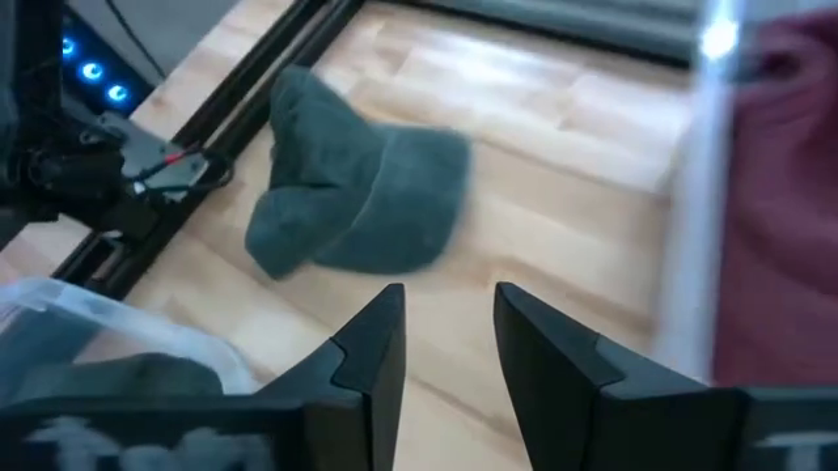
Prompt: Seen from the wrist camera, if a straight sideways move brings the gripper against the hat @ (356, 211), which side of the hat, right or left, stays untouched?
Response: left

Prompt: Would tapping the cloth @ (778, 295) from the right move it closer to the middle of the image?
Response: yes

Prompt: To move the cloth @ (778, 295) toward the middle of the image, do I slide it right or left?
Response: left

